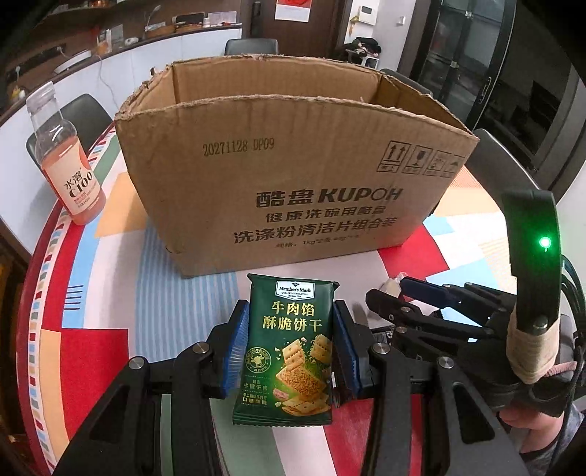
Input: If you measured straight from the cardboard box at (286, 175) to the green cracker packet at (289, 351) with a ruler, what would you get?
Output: around 90 millimetres
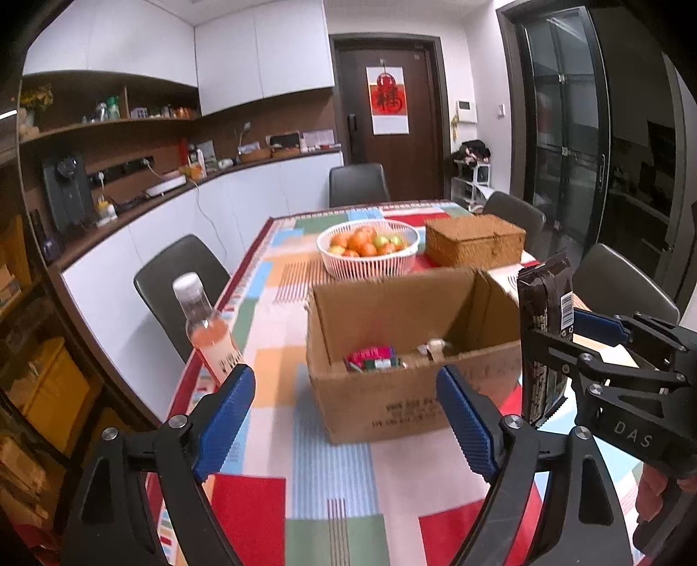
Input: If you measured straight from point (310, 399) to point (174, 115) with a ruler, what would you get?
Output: around 2226 millimetres
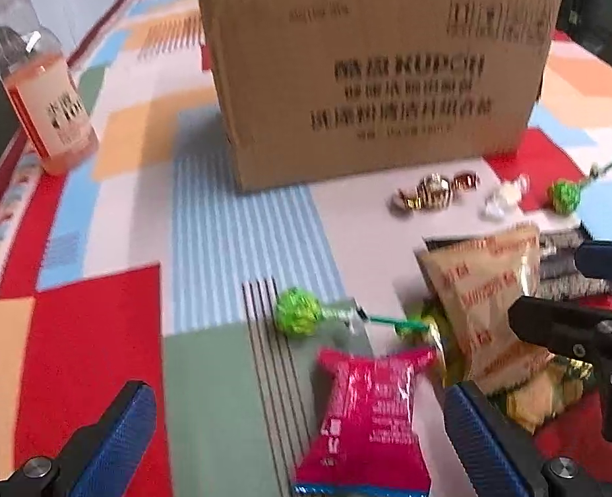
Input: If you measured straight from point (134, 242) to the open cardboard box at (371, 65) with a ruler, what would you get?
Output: around 193 millimetres
